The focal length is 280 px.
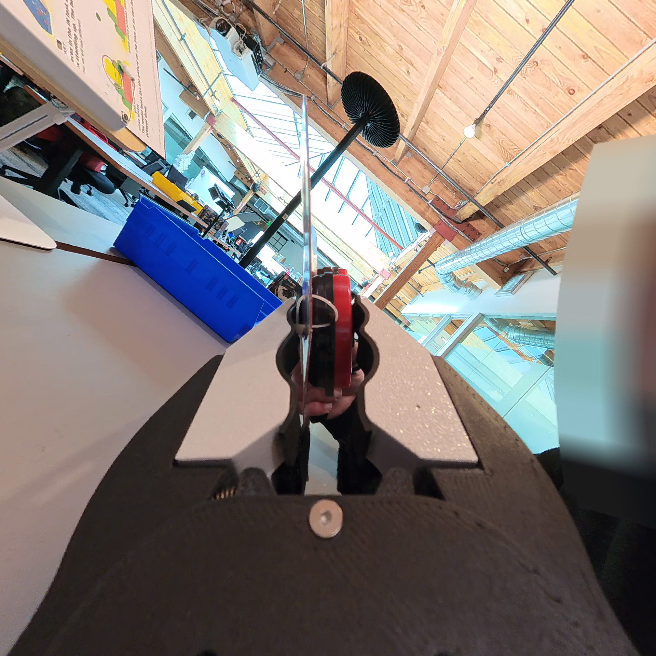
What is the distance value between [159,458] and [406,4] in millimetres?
3909

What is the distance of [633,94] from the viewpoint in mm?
1714

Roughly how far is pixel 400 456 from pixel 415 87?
4199 mm

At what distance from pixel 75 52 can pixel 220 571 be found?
467 millimetres

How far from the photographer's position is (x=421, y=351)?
0.095 m

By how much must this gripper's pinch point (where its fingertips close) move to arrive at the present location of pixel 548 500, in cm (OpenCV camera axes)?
(4.4, 5.0, -9.6)

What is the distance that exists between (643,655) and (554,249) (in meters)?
4.385

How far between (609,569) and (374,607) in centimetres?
34.0

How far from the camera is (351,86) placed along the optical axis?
1.411 m

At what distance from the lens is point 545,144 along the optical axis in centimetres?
232.9

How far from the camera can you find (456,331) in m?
4.319

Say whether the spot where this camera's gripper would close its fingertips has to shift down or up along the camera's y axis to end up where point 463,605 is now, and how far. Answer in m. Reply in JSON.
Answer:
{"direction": "down", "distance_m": 0.056}

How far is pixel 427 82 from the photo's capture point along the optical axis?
2690mm

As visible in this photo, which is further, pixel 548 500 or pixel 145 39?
pixel 145 39

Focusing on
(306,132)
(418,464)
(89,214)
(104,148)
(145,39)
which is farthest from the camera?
(104,148)

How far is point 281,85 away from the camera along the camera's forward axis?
3978mm

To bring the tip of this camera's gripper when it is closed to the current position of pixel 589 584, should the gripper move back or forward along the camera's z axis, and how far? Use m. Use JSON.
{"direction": "back", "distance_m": 0.107}

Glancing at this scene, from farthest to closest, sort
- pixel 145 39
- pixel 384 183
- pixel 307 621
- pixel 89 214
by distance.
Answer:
pixel 384 183, pixel 89 214, pixel 145 39, pixel 307 621

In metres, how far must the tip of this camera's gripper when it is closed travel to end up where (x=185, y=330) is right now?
0.338

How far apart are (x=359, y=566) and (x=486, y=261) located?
4.845 meters

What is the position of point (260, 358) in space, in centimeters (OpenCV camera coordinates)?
(-2.3, 1.0, 9.2)

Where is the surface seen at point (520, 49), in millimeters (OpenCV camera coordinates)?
(1524, -2202, 2175)

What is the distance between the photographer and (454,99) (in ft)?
9.488

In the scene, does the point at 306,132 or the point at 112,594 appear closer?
the point at 112,594

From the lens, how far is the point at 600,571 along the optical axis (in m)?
0.234

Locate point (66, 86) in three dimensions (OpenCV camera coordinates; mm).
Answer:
(-252, -233, 265)
